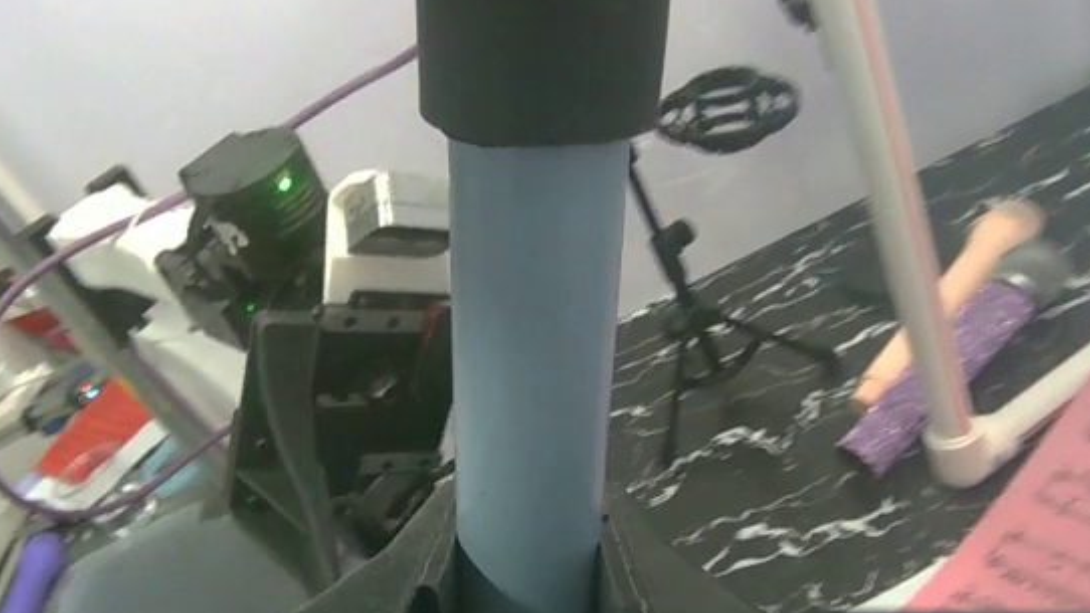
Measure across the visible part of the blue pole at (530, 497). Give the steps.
True size ≈ 1.8 cm
Edge pixels: (457, 496), (602, 498)
Size in pixels = √((602 − 457)² + (498 − 496)²) = 145 px
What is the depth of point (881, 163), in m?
0.436
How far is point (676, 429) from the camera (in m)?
0.753
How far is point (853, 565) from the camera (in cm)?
57.1
